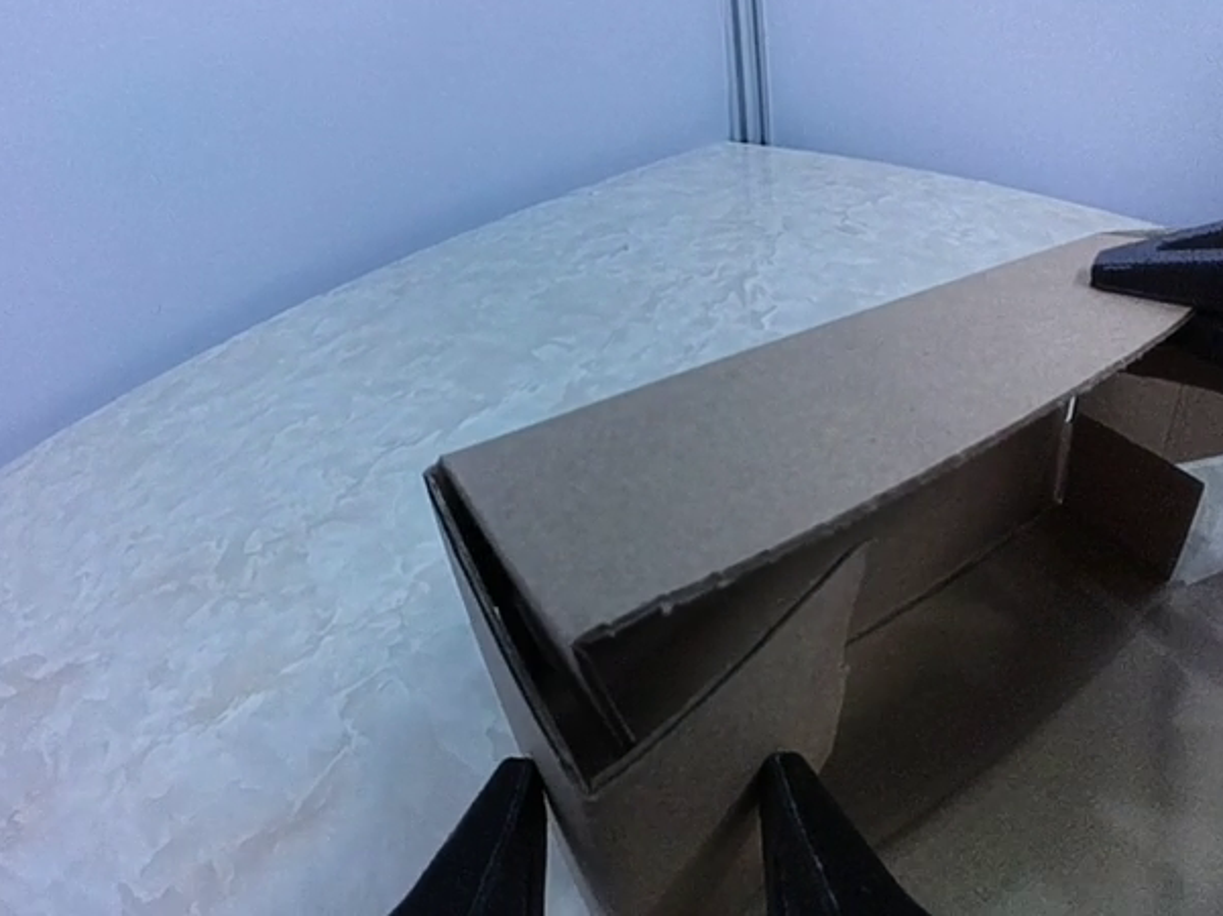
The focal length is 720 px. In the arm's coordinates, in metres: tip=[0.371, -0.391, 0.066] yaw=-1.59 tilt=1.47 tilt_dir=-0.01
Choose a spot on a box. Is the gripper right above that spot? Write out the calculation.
Box: pixel (672, 550)
Where the gripper would land: (650, 784)
Error right in the picture ~ 0.007 m
Error up in the picture ~ 0.003 m
Picture right, in the arm's axes = (cos(yaw), sin(yaw)) = (cos(-1.59), sin(-1.59)) = (-0.019, -1.000)
Picture up, in the arm's axes = (-sin(yaw), cos(yaw)) = (1.000, -0.019)
Move = error right * picture right + error up * picture up = 0.007 * (-0.019, -1.000) + 0.003 * (1.000, -0.019) = (0.003, -0.007) m
Goal = tip + move = (0.371, -0.391) + (0.003, -0.007) = (0.374, -0.398) m
Distance to move = sqrt(0.003**2 + (-0.007)**2) = 0.008 m
Lined up (within 0.02 m)? 0.008 < 0.02, so yes
